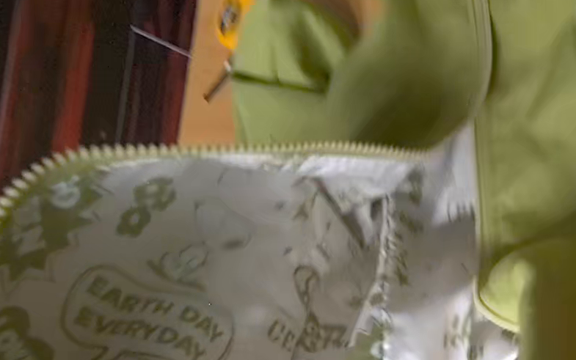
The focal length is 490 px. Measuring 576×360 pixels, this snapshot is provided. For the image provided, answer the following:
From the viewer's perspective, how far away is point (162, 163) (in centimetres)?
20.8

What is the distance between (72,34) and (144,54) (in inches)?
3.08

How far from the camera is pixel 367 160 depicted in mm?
237

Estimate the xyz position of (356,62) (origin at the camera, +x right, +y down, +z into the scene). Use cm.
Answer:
(5.4, -8.1, 38.7)

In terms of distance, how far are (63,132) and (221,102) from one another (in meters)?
0.202

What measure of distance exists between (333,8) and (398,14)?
148mm

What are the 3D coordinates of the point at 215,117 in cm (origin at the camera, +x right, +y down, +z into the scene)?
(-7.3, -6.3, 65.6)

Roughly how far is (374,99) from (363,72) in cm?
2.4

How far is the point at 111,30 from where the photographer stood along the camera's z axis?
76.1cm

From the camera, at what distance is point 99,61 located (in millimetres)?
752

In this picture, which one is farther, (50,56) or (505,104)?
(50,56)

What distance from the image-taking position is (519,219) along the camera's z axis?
0.260 meters

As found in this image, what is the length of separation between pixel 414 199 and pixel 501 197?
0.055m

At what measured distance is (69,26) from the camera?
2.406ft

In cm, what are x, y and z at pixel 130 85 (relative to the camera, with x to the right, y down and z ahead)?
(-18.5, -10.6, 77.2)

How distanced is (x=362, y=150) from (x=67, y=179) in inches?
4.30

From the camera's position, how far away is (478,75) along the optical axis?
310 millimetres

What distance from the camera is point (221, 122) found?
0.646 meters

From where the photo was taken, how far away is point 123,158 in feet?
0.633
